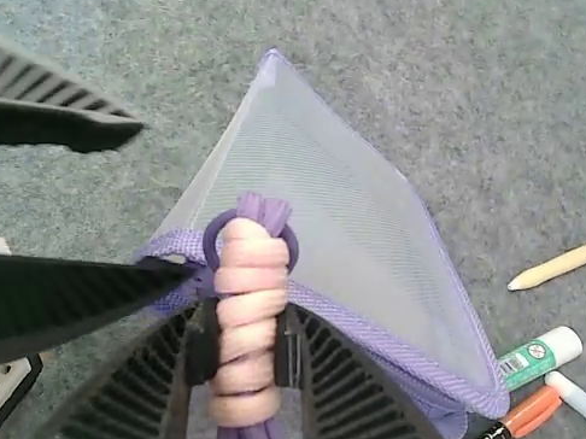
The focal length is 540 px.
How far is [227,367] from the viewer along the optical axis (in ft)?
0.374

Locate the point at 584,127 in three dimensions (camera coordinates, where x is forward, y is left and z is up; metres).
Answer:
(0.388, -0.205, 0.065)

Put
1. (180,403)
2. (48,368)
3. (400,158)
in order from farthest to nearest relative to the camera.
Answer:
(400,158) > (48,368) > (180,403)

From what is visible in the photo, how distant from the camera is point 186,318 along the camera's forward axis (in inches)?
4.61

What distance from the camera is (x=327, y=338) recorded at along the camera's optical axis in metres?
0.115

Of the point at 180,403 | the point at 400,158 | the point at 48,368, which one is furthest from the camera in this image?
the point at 400,158

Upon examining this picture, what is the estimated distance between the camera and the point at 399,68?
0.375 m

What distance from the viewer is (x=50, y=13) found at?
0.341 metres

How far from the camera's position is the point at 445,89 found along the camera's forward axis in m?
0.377

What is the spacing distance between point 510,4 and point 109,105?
36.1 cm

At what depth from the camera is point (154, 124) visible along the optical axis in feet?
1.099

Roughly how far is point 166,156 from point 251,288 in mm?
233

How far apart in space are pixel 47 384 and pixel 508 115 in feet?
1.100

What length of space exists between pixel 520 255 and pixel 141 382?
31.2 cm

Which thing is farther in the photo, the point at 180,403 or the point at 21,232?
the point at 21,232

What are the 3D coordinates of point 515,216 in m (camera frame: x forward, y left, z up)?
(0.361, -0.146, 0.002)

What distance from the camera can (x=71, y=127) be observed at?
131 millimetres

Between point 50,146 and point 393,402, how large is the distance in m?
0.288

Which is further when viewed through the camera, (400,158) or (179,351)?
(400,158)

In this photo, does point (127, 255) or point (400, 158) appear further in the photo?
point (400, 158)

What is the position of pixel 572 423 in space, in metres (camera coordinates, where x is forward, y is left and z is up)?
(0.331, -0.169, -0.124)

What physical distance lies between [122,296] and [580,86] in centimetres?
38.5

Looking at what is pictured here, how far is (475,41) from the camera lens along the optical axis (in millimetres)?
391
